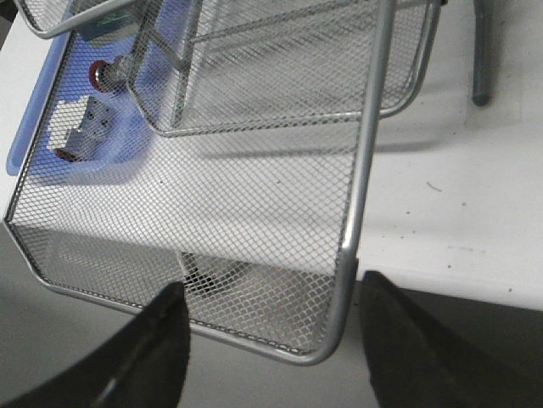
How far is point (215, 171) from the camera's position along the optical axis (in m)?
0.376

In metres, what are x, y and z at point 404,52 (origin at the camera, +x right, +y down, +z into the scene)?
(0.081, -0.085, 0.253)

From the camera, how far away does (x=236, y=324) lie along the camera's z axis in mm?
212

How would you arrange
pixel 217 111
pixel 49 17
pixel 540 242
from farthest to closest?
pixel 217 111, pixel 49 17, pixel 540 242

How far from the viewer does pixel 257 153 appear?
13.91 inches

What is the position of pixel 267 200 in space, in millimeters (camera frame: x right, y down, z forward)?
(-1, 5, 331)

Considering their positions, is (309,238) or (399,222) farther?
(309,238)

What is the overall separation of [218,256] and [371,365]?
9.70 inches

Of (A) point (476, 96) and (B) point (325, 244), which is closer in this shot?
(A) point (476, 96)

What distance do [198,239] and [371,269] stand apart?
157mm

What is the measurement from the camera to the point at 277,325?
0.202 metres

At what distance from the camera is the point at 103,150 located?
45.9cm

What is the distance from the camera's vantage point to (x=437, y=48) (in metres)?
0.290

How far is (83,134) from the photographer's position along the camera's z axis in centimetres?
47.2

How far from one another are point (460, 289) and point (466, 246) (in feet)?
0.080

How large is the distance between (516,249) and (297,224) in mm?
138

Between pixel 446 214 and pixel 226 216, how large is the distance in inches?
6.84

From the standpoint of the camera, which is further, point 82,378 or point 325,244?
point 325,244

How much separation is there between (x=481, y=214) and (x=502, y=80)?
0.086 m

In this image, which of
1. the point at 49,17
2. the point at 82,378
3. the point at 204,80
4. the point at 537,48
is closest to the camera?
the point at 82,378

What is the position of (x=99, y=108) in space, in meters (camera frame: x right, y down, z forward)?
(-0.192, -0.097, 0.477)

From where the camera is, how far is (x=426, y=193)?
26.1cm

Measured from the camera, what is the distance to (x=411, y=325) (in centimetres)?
8.4
